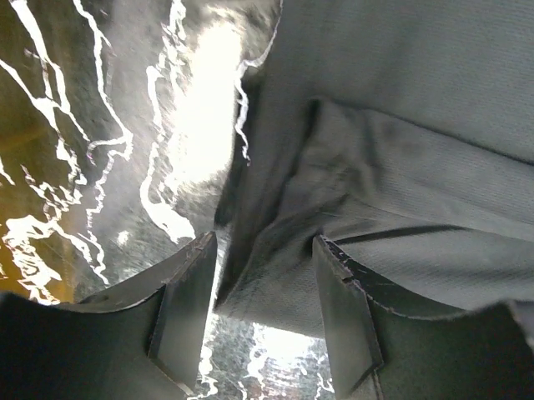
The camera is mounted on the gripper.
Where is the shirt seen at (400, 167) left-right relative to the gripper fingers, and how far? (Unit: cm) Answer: Probably 5.3 cm to the right.
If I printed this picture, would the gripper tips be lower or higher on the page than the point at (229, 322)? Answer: The gripper tips are higher in the picture.
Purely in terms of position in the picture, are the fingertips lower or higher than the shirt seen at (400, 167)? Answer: The fingertips are lower in the picture.
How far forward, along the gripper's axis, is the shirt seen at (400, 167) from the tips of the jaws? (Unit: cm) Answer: The shirt seen at (400, 167): 1.0 cm.
